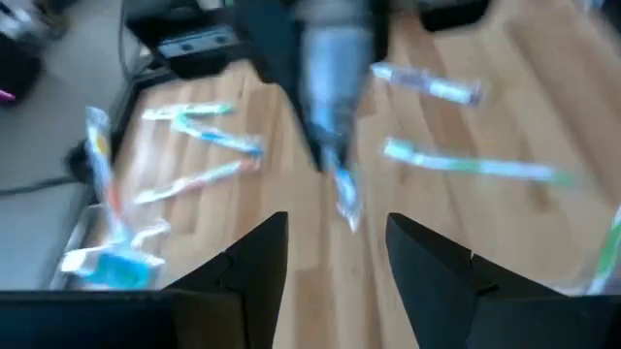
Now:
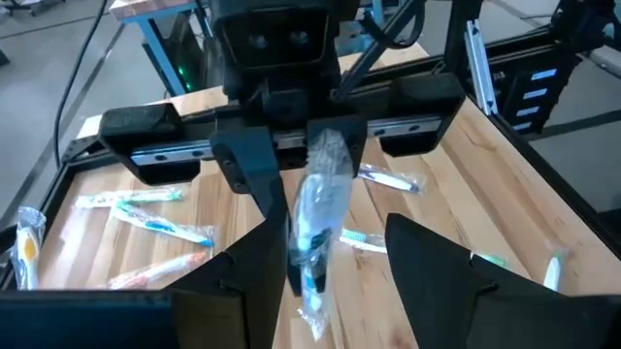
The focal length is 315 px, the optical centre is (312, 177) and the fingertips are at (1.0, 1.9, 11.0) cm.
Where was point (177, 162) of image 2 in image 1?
[204, 53]
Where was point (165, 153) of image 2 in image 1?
[190, 41]
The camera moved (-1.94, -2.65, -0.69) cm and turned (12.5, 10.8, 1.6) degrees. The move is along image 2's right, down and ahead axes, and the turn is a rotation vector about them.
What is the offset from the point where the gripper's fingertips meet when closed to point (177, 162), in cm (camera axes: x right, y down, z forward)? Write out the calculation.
In image 1: (204, 53)
Lens distortion: small
Corrected for the turn = (204, 53) rotated by (-12.5, -10.8, -1.6) degrees = (139, 124)
Parallax in x = 139 - 177 = -38 px
Pixels from centre = 139 - 312 = -173 px
Depth = (focal length · move right - pixels from centre · move ahead) / parallax = (315 · (-1.94) - (-173) · (-0.69)) / (-38) = (-611.1 - 119.37) / (-38) = -730.47 / (-38) = 19.2 cm
Right of the camera = (x - centre x) · depth / focal length = (177 - 312) · 19.2 / 315 = -8.2 cm
Down from the camera = (y - centre y) · depth / focal length = (162 - 177) · 19.2 / 315 = -0.9 cm
Offset = (right, down, depth) - fingertips = (-8.2, -0.9, 19.2) - (1.0, 1.9, 11.0) = (-9.2, -2.8, 8.2) cm
Between the fingers? no
